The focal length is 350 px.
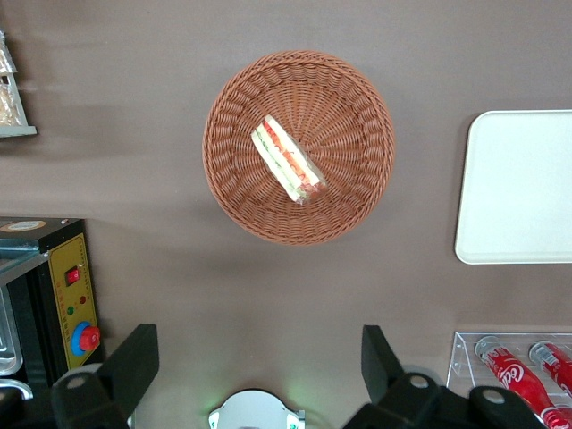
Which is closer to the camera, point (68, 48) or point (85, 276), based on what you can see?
point (68, 48)

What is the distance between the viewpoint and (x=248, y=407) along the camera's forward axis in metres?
0.669

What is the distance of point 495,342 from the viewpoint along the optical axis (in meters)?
0.663

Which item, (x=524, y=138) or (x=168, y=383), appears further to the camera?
(x=168, y=383)

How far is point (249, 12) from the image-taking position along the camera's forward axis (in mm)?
525

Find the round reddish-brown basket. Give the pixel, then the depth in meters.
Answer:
(234, 188), 0.576 meters

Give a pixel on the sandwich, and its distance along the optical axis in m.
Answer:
[286, 160], 0.492 m

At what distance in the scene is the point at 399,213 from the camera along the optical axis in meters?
0.607

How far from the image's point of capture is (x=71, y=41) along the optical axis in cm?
53.9

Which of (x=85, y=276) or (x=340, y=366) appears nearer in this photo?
(x=85, y=276)

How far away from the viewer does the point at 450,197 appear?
1.964 ft

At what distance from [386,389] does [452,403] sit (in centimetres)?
2.0

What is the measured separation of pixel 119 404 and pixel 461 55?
0.621 m

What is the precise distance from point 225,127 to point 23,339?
0.445 m

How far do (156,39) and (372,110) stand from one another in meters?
0.351

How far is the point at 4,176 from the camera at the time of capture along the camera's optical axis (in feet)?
1.960

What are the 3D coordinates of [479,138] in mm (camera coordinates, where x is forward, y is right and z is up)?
(571, 316, 134)

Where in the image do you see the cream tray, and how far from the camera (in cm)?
(518, 188), 59.2 cm

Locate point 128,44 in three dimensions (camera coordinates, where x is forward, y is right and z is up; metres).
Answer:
(0.539, -0.251, 0.274)

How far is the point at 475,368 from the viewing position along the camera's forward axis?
689mm
